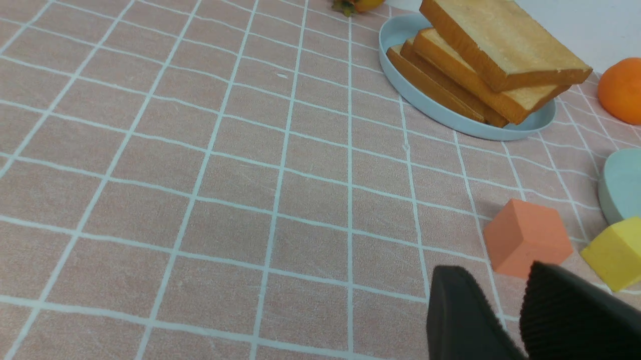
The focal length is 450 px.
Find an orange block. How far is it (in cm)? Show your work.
Pixel: (526, 240)
Endpoints: (487, 251), (561, 220)
Apparent span = sqrt((561 - 487)**2 + (251 - 220)**2) = 80 px
Real span ~ 5.1 cm
Distance = focal length * real span / apparent span = 450 * 5.1 / 80 = 28.7 cm
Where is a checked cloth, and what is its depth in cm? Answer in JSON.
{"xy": [226, 200], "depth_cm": 29.1}
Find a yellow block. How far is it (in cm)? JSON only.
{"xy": [613, 252], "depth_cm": 31.7}
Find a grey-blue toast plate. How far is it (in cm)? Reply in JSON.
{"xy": [425, 103], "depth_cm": 40.8}
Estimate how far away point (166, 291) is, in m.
0.23
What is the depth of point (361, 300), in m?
0.28
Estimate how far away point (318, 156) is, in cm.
35.7
